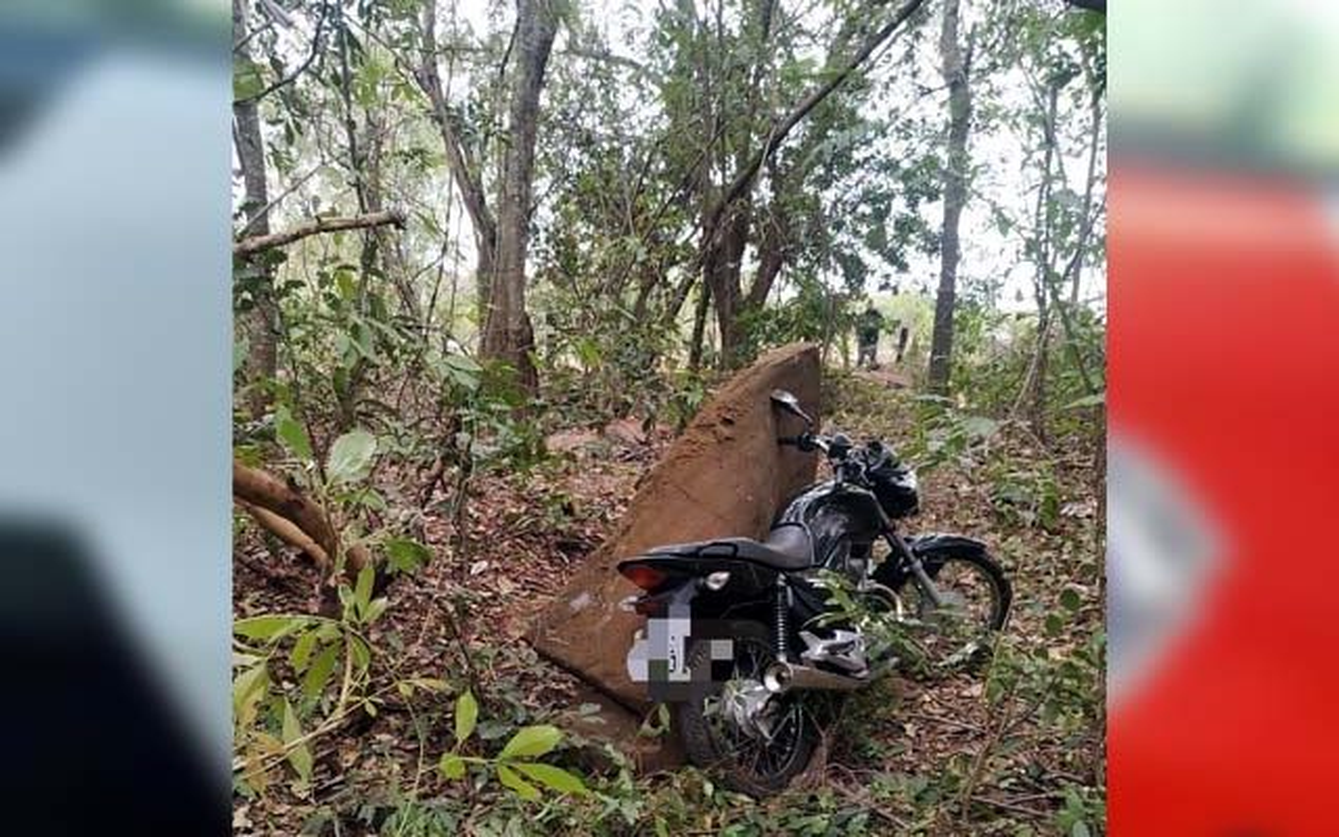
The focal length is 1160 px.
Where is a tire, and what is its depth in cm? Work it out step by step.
Location: (729, 737)
Edges: (706, 641), (770, 794)
Apparent size = √((770 − 706)² + (794 − 641)²) = 166 px
Real size ≈ 60.5 cm
Distance = focal length × real size / apparent size = 1160 × 60.5 / 166 = 422.8 cm
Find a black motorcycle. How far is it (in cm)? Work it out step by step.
Location: (793, 609)
Edges: (668, 702), (969, 538)
Apparent size = √((969 − 668)² + (702 − 538)²) = 343 px
Real size ≈ 126.9 cm
Distance = focal length × real size / apparent size = 1160 × 126.9 / 343 = 429.2 cm
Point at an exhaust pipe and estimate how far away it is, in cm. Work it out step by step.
Location: (808, 679)
Edges: (762, 676), (869, 681)
Apparent size = √((869 − 762)² + (681 − 676)²) = 107 px
Real size ≈ 39.3 cm
Distance = focal length × real size / apparent size = 1160 × 39.3 / 107 = 426.1 cm
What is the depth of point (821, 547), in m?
4.480
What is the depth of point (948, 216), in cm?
465.2
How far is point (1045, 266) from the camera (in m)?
4.256
